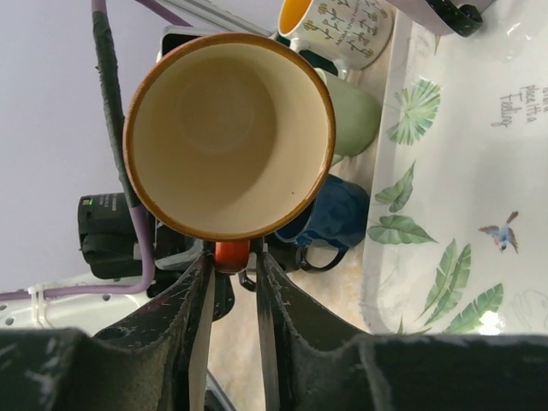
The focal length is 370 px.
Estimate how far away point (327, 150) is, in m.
0.124
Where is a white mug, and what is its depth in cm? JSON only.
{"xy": [339, 29], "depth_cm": 43.7}
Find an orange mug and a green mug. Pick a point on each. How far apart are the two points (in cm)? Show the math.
Orange mug: pixel (230, 124), depth ≈ 13.6 cm
Green mug: pixel (357, 107), depth ≈ 42.7 cm
Offset across the image ≈ 16.0 cm
Depth offset = 42.7 − 13.6 = 29.1 cm
Straight-line distance = √(offset across the image² + depth offset²) = √(16.0² + 29.1²) = 33.2 cm
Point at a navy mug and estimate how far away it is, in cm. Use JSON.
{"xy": [329, 226], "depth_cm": 39.8}
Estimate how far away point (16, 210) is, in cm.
70.5
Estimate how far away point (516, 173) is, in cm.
28.3
